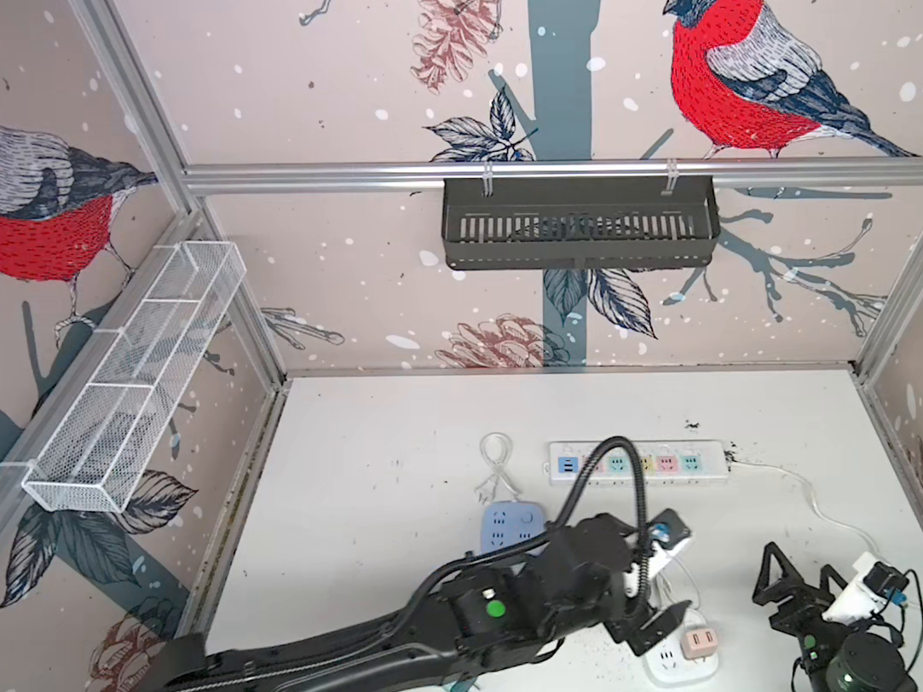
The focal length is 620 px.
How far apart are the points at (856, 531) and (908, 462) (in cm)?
24.8
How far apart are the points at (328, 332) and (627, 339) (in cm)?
58.8
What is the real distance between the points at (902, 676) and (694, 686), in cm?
31.0
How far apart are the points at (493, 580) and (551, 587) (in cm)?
6.3
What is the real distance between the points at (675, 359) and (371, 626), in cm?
93.0
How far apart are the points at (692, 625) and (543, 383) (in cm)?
58.2
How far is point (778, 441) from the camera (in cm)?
111.3
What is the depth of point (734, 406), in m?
1.172
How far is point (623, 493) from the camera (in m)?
1.046
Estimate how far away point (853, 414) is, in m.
1.166
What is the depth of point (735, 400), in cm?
118.6
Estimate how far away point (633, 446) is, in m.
0.551
